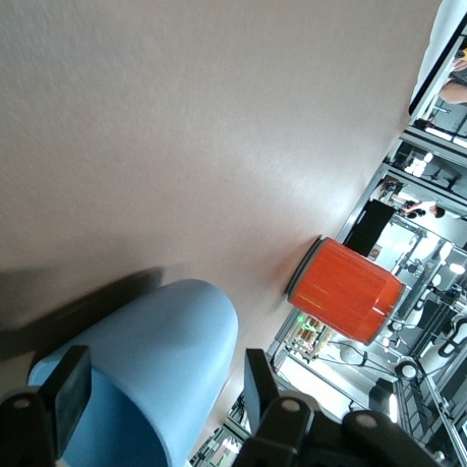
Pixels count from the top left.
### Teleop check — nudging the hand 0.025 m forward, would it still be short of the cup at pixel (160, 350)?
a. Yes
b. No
b.

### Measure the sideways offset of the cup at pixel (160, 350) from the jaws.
left: 0.004 m

